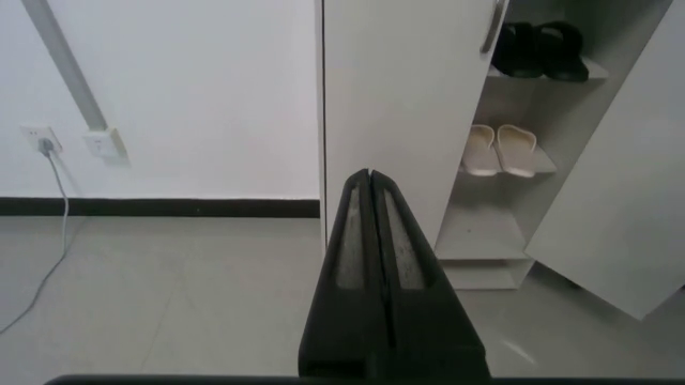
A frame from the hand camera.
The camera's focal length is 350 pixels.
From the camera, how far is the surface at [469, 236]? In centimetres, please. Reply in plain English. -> From where the picture was taken, the surface at [469, 236] is about 74.7 centimetres away.
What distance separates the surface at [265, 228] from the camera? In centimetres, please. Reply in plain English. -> The estimated depth of the surface at [265, 228] from the camera is 90.0 centimetres.
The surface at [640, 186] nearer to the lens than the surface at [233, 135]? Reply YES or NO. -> YES.
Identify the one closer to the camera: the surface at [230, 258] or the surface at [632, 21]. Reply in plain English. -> Comparing the surface at [230, 258] and the surface at [632, 21], the smaller distance from the camera belongs to the surface at [632, 21].
